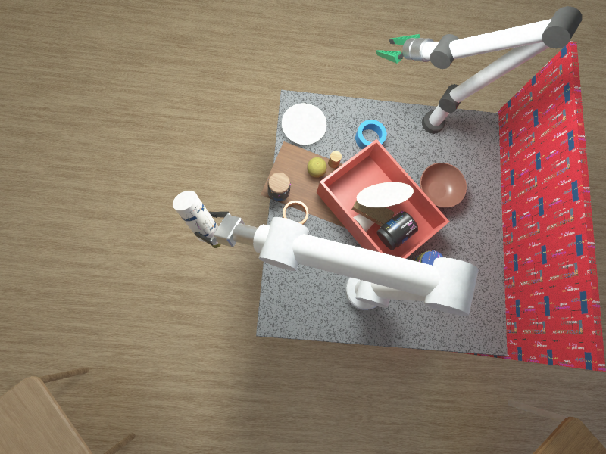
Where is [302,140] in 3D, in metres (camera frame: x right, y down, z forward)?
(-0.001, -0.325, 1.587)

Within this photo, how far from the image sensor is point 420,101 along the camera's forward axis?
2.478 meters

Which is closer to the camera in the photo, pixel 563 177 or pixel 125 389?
pixel 563 177

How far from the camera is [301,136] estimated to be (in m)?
1.599

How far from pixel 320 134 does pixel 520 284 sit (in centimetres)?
87.5

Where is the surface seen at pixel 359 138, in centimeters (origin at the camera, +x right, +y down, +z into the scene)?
(20.9, -32.6, 156.7)

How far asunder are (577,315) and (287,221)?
824 mm

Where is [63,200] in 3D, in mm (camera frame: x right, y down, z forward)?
(-1243, -135, 2196)

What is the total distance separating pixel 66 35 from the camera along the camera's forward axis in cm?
241.8

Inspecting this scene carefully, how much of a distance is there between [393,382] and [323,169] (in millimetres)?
1195

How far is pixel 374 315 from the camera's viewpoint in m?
1.465

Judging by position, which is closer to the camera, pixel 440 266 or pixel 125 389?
pixel 440 266

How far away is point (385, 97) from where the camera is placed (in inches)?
97.12

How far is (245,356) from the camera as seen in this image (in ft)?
6.820

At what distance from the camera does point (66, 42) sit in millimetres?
2408

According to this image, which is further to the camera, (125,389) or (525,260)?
(125,389)

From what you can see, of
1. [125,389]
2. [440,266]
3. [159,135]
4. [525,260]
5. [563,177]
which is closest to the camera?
[440,266]

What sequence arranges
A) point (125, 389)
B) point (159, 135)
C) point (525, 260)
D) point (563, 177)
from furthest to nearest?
point (159, 135) > point (125, 389) > point (525, 260) > point (563, 177)

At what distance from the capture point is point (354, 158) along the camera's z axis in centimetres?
146.7

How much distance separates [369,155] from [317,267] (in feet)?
2.256

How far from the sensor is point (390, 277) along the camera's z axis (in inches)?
39.44

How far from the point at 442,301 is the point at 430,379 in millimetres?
1343

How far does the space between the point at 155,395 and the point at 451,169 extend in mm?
1665
